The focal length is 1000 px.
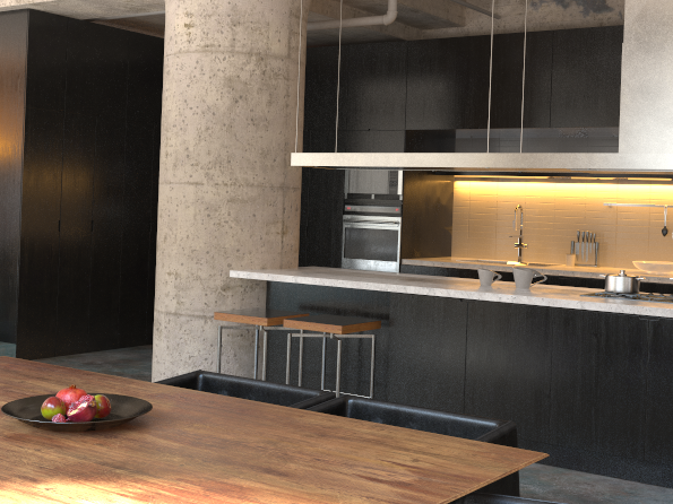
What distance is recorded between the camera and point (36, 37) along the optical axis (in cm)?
857

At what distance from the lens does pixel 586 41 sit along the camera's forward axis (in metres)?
8.38

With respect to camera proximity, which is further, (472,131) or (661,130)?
(472,131)

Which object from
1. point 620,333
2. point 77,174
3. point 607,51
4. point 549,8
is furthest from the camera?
point 549,8

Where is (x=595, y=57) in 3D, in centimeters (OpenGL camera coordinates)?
(218, 164, -835)

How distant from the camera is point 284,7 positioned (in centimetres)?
726

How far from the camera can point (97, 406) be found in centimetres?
302

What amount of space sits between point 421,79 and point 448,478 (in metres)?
7.12

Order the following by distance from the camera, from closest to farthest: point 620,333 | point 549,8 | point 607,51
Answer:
point 620,333, point 607,51, point 549,8

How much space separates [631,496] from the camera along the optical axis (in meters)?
5.18

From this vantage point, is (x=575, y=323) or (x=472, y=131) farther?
(x=472, y=131)

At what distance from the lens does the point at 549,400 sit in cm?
572

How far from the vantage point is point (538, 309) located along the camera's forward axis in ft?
18.8

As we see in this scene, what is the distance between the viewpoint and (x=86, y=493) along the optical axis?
231cm

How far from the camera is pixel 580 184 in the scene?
9.50 m

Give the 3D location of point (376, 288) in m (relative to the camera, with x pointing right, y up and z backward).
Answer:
(0.25, -0.23, -6.37)

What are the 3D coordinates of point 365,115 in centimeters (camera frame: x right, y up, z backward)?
(29, 132, -966)

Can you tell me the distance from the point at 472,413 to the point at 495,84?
383cm

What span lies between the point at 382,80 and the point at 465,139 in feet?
3.91

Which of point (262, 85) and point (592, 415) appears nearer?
point (592, 415)

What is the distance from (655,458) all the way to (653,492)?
194mm

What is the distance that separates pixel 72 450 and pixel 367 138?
7221 millimetres

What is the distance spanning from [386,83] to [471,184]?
1438mm
